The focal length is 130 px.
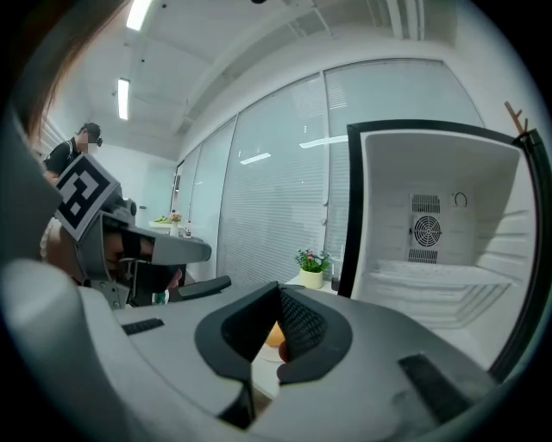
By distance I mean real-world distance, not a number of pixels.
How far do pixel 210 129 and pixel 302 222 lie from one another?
7.431 feet

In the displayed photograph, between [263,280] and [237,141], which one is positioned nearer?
[263,280]

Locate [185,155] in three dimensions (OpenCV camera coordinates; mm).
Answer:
(-2243, -1549, 2647)

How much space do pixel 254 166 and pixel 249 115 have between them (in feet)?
2.359

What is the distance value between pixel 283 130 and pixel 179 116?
11.352ft

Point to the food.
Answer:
(272,332)

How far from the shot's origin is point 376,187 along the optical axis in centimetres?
18.0

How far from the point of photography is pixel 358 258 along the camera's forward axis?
168mm

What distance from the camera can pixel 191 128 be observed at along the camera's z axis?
275.1cm

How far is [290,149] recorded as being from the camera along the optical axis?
2.822 feet

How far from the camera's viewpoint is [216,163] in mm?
1524

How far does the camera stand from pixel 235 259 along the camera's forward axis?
112.7 cm

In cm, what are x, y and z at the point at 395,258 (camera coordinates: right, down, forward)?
(18.9, 6.4, 16.0)

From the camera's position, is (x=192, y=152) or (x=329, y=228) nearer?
(x=329, y=228)

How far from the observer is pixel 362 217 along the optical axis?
0.170 metres

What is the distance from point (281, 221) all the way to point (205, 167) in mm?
1585

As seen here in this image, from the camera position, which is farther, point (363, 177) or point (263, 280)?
point (263, 280)

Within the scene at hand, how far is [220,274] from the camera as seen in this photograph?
127.5 centimetres
